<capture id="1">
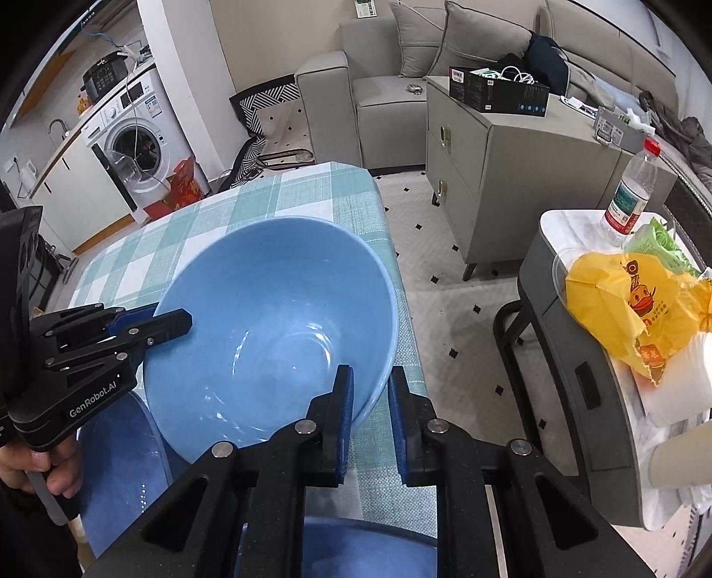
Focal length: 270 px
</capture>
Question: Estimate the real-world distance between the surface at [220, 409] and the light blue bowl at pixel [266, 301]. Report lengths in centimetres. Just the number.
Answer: 9.2

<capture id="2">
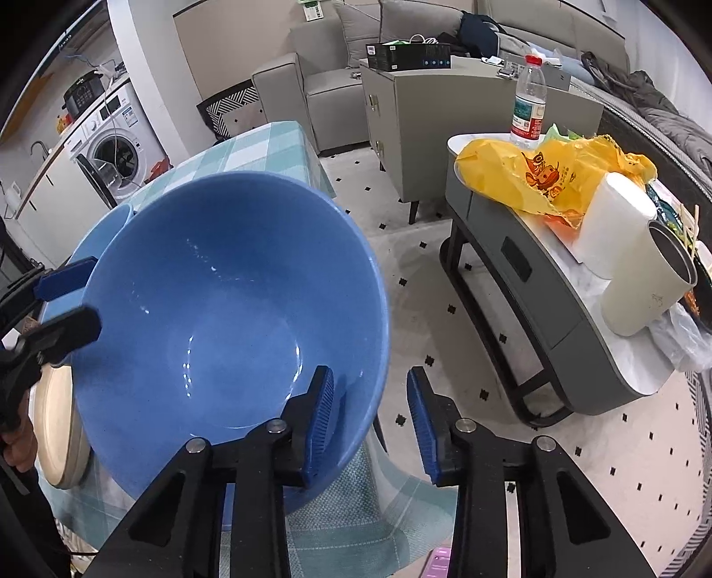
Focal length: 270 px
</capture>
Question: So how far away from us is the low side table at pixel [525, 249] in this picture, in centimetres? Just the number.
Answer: 36.0

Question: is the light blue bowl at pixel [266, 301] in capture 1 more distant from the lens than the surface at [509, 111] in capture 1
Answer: No.

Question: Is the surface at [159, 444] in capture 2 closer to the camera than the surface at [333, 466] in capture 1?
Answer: No.

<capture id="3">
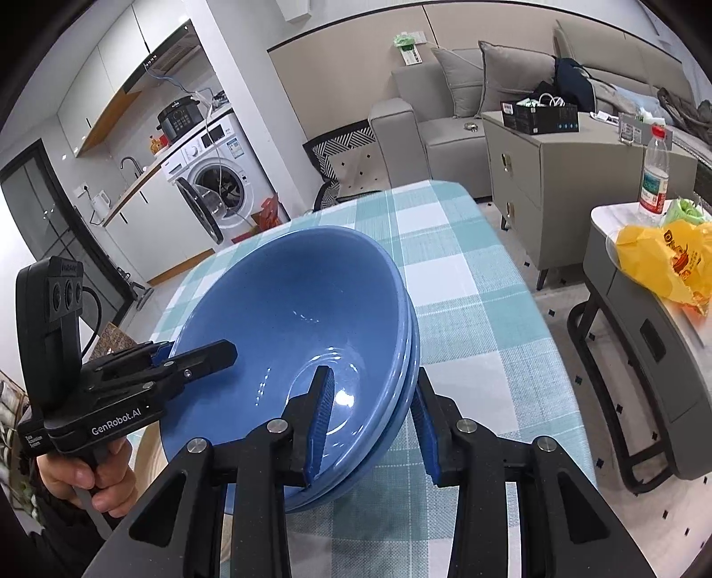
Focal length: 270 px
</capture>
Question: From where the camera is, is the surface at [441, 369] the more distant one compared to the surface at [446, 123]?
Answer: No.

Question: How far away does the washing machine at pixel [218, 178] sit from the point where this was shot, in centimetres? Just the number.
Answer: 127.3

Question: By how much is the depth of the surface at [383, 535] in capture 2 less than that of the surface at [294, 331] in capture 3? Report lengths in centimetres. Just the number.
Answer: 8.5

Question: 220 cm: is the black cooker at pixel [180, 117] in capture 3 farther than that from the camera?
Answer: No.

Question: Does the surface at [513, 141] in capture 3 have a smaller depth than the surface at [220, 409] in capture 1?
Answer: No.

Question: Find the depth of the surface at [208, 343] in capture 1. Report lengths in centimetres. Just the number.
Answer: 18.1

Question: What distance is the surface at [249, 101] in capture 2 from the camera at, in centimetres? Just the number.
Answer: 129.5

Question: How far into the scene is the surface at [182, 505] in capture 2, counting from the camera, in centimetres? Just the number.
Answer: 4.0

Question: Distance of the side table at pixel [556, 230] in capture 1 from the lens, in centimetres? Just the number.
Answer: 37.9

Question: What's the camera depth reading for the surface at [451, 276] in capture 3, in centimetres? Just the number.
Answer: 30.3

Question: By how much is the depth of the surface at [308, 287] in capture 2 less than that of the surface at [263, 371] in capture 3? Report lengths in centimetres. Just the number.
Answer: 4.3

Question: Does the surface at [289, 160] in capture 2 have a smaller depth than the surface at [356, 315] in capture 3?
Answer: No.

